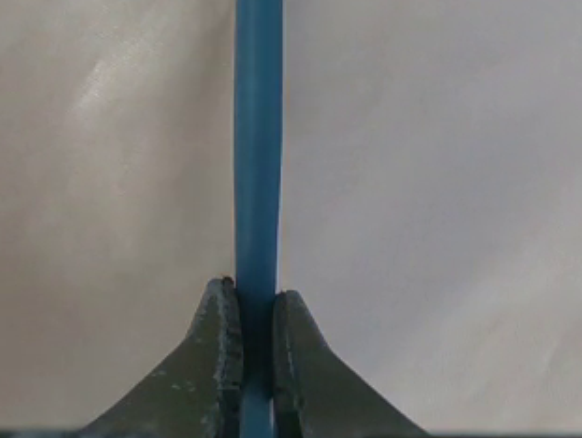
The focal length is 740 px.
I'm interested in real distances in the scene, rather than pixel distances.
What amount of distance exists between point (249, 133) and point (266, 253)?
0.86 inches

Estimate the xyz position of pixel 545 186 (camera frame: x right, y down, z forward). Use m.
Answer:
(0.061, -0.008, 0.177)

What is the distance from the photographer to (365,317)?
0.173m

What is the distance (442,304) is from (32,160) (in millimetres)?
102

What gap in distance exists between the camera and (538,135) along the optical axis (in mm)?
170

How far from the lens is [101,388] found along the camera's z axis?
0.507 feet

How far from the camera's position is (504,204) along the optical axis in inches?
6.88

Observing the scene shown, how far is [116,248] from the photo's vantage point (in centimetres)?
14.3

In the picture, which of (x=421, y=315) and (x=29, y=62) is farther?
(x=421, y=315)

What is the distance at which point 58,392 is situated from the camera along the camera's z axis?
0.151m

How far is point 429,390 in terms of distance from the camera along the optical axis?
0.189 metres

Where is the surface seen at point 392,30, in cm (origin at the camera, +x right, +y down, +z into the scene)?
(2.0, -3.8, 14.7)

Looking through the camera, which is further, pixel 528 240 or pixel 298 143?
pixel 528 240

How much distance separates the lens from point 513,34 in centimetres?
15.7

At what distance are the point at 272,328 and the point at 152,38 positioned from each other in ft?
0.183

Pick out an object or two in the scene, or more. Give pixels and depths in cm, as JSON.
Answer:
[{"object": "slim dark blue utensil", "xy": [259, 10], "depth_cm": 12.8}, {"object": "napkin", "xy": [560, 85], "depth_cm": 16.7}]

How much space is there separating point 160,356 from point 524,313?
0.095m
